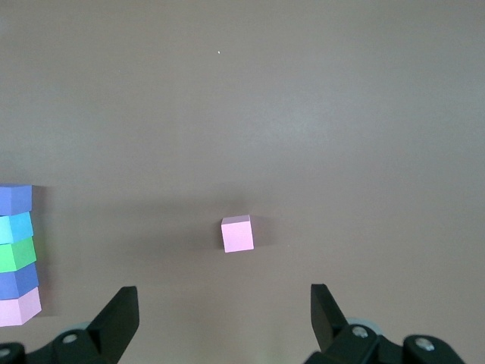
(1) Grasp planning: width of the pink block at column 236, row 227 in metres? Roughly is fine.
Solution: 0.06
